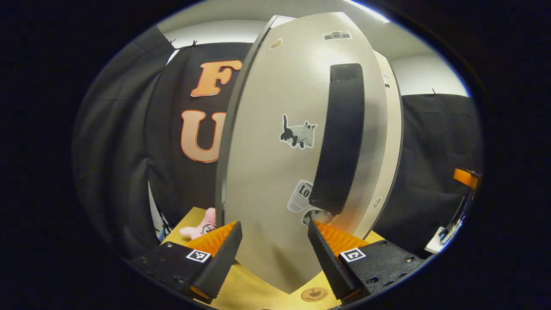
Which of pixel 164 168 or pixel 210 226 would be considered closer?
pixel 210 226

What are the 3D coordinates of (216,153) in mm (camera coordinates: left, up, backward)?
(307, 16, -678)

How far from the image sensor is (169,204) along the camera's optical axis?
0.631 meters

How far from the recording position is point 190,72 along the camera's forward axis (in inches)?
22.99

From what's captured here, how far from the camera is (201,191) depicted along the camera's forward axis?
2.263 ft

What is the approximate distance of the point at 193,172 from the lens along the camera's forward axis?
671 mm

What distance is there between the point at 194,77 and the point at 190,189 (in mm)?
767

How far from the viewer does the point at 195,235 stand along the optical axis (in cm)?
34.6

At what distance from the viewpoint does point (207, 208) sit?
706 millimetres

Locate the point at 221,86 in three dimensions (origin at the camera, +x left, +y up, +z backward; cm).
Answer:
(29.9, 44.8, -63.8)

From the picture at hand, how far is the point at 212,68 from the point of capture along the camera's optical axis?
61.0 cm

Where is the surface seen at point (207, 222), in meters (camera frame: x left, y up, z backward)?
(0.226, -0.251, -0.373)

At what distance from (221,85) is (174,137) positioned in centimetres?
43.3

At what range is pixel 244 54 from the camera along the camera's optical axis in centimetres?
64.1

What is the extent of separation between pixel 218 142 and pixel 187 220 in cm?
50.7

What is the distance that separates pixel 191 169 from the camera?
668mm

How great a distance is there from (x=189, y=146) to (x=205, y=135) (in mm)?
116

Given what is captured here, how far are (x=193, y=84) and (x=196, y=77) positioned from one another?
6.3 cm

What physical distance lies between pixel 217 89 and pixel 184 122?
280mm

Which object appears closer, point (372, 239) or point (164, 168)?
point (372, 239)
